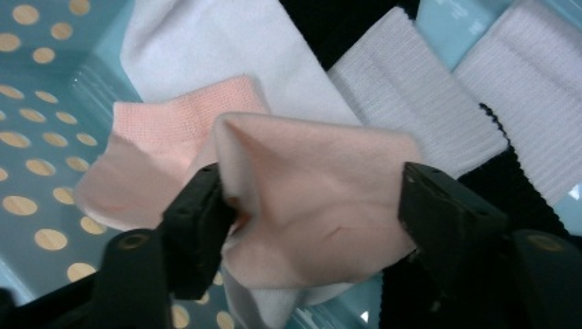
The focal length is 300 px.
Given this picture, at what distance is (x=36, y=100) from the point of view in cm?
13.7

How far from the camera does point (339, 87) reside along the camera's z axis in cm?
13.2

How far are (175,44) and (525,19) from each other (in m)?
0.156

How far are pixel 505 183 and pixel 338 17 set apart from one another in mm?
96

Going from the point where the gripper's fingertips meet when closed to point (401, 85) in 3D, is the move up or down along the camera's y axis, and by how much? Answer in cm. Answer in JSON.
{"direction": "up", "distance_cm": 3.8}

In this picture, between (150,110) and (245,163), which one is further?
(150,110)

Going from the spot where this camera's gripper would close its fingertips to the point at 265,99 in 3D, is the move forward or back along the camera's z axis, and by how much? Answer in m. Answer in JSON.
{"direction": "forward", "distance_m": 0.019}

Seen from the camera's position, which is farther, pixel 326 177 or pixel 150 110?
pixel 150 110

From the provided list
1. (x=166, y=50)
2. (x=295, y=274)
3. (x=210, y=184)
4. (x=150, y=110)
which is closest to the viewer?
(x=210, y=184)

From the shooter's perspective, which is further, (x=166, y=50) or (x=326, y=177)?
(x=166, y=50)

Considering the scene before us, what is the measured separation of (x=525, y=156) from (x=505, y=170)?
0.068ft

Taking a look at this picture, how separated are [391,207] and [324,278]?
0.036 m

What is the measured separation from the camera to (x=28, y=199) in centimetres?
9.7

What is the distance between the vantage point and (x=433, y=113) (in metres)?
0.114

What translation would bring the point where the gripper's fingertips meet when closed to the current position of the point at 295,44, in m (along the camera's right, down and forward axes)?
(-0.007, -0.058, 0.014)

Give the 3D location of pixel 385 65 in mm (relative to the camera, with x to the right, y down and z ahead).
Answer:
(39, -41, 123)

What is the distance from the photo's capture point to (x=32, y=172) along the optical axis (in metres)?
0.106

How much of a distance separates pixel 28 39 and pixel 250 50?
0.329 ft

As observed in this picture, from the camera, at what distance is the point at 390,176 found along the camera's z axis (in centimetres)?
9.1

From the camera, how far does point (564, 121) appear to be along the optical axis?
123mm

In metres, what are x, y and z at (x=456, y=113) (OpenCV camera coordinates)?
(0.062, -0.019, 0.111)

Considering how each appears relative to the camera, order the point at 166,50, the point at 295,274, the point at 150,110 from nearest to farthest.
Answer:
the point at 295,274
the point at 150,110
the point at 166,50

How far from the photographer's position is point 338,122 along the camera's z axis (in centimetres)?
12.0

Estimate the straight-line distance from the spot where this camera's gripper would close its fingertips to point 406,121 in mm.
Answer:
44

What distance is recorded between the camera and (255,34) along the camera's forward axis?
0.441ft

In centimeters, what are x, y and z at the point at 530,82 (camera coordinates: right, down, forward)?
(10.1, -3.4, 12.5)

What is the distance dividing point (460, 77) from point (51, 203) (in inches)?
6.59
